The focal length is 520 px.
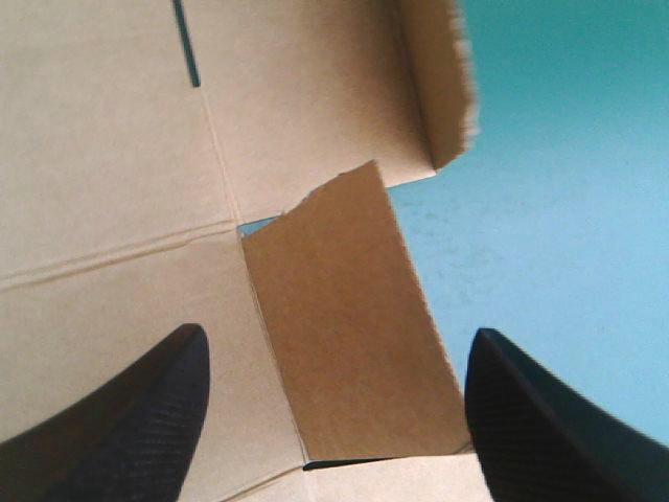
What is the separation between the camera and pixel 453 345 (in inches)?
10.30

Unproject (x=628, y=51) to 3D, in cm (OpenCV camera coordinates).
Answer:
(18.5, -11.0, 32.7)

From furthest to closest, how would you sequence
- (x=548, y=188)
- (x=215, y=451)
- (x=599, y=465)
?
(x=548, y=188) > (x=215, y=451) > (x=599, y=465)

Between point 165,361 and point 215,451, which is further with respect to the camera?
point 215,451

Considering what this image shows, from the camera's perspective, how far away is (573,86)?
30.7 centimetres

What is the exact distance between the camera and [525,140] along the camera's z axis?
0.29m

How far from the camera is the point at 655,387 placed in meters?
0.29

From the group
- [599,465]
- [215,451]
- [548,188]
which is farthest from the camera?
[548,188]

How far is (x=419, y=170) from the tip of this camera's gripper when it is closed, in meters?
0.17

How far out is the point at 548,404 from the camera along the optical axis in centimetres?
8.6

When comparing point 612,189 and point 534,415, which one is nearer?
point 534,415

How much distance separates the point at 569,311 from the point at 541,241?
4.2 centimetres

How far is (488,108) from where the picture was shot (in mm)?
284

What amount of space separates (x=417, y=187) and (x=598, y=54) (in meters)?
0.15

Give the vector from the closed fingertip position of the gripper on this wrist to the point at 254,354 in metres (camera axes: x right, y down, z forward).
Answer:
(-0.036, 0.025, 0.108)

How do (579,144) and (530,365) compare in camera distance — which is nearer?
(530,365)

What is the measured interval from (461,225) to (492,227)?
0.064ft

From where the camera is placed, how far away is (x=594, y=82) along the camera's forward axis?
31.4 centimetres

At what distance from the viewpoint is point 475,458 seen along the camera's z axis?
257mm

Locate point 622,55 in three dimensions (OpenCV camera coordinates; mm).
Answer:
(180, -106, 324)

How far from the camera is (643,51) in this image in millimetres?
332

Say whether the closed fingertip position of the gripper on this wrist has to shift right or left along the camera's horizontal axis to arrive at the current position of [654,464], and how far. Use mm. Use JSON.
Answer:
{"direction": "right", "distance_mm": 41}

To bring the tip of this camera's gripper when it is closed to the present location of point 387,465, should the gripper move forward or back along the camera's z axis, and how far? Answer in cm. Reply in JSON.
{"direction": "forward", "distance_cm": 12.1}

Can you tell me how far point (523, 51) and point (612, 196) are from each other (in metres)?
0.10

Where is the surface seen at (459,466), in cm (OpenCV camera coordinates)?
(6.1, 11.6, 25.0)

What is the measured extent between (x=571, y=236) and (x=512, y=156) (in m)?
0.06

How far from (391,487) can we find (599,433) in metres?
0.18
